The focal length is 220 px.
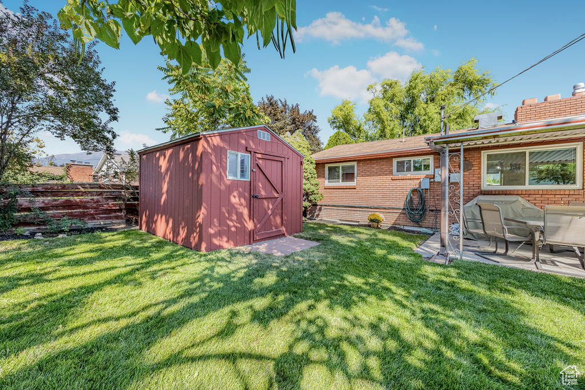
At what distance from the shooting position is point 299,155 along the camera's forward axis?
7367mm

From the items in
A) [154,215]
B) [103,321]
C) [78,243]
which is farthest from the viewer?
[154,215]

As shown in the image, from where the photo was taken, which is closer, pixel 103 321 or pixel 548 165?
pixel 103 321

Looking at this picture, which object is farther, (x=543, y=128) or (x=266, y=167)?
(x=266, y=167)

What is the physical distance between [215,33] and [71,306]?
327cm

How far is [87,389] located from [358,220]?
9.02m

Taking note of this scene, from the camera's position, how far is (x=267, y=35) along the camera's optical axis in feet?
2.94

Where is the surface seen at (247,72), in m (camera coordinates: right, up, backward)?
(-1.58, 4.32, -7.69)

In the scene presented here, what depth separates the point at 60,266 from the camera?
12.1ft

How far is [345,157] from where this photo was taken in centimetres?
958

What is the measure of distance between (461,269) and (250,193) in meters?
4.67

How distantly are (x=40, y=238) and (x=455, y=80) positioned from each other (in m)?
29.6

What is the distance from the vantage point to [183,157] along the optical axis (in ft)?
17.5

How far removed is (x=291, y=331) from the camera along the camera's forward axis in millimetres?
2148

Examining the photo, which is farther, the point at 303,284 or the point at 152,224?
the point at 152,224

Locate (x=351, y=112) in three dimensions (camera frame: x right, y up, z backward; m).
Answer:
(6.35, 8.92, -23.70)

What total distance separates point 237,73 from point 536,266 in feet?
28.8

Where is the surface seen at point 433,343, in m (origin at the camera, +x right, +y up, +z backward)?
(1.30, -1.37, -2.02)

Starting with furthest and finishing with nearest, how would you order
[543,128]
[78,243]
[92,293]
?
[78,243], [543,128], [92,293]

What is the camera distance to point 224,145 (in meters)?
5.12

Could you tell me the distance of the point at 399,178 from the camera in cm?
837

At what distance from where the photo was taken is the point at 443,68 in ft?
69.1

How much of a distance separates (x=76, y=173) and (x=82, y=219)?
2394 centimetres
